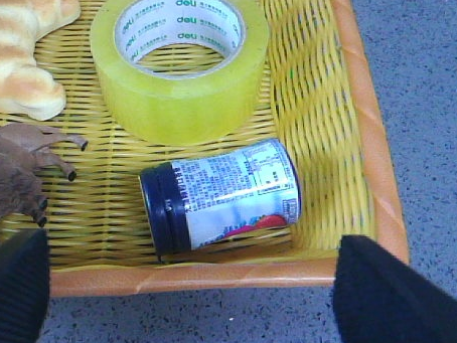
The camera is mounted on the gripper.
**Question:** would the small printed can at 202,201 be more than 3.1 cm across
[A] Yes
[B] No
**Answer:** [A] Yes

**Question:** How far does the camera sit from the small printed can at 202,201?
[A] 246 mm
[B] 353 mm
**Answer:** [A] 246 mm

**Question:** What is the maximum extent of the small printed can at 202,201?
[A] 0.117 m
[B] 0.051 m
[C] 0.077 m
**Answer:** [C] 0.077 m

